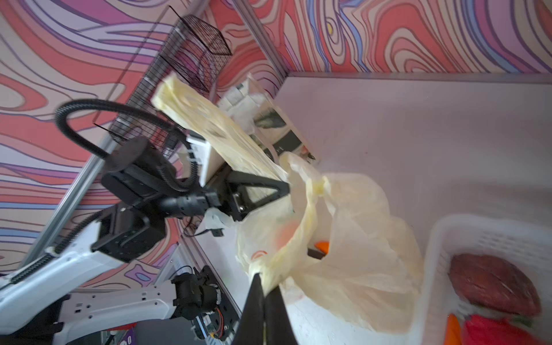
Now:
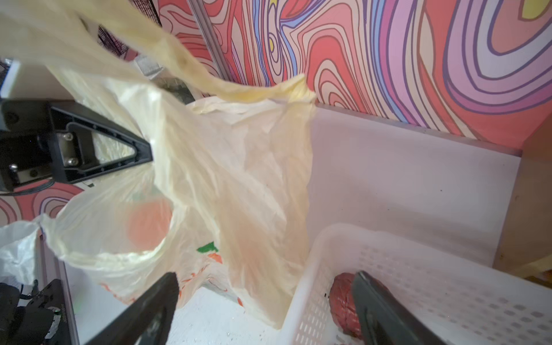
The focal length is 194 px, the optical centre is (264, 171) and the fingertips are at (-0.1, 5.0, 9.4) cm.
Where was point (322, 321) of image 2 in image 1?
[443, 291]
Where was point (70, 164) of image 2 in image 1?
[241, 209]
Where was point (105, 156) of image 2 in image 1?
[256, 198]
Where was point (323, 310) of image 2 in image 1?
[444, 283]
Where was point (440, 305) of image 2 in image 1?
out of view
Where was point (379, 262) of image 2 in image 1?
[503, 244]
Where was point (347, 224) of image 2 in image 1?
[463, 214]
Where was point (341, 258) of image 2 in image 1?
[457, 241]
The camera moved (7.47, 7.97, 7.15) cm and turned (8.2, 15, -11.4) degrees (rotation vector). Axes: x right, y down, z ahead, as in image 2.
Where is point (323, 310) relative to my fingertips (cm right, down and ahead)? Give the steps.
In image 1: (444, 283)
Lens distortion: small
With the camera's turn undone = (444, 283) rotated by (-8.2, -15, 11.4) degrees = (355, 327)
Disparity in x = 355 - 323 = 32 px
Pixels from centre = 355 - 264 = 91 px
Depth = (focal length × move right - pixels from centre × move ahead) / disparity = (194 × 7.47 - 91 × 7.15) / 32 = (1449.18 - 650.65) / 32 = 798.53 / 32 = 25.0 cm
Right of the camera ≈ 7.7 cm
Down from the camera ≈ 16.7 cm
From the fingertips = (right, down, depth) - fingertips = (7.7, 16.7, 25.0) - (-0.1, 5.0, 9.4) = (7.8, 11.7, 15.6) cm
If I closed now, would that point be between the fingertips? no
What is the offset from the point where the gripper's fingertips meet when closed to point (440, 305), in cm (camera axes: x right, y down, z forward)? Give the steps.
In image 1: out of view, so can't triangulate
Depth by eye ≈ 22.2 cm
Right of the camera ≈ 20.2 cm
Down from the camera ≈ 14.3 cm
From the fingertips = (right, down, depth) - fingertips = (20.2, 14.3, 22.2) - (-0.1, 5.0, 9.4) = (20.3, 9.3, 12.8) cm
If I closed now, would that point be between the fingertips? no
